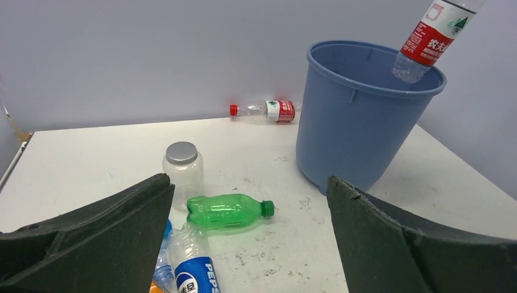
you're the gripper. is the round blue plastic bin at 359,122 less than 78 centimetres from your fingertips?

Yes.

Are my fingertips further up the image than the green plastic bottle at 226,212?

Yes.

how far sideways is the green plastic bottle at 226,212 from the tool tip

5.1 centimetres to the left.

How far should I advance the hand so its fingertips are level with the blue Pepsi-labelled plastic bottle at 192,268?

2.3 centimetres.

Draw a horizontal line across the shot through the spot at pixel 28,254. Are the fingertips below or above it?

Above.

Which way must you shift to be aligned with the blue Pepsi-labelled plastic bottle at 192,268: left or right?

Left.

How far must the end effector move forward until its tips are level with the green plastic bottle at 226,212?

12.8 centimetres.

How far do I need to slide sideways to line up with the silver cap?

12.8 centimetres to the left.

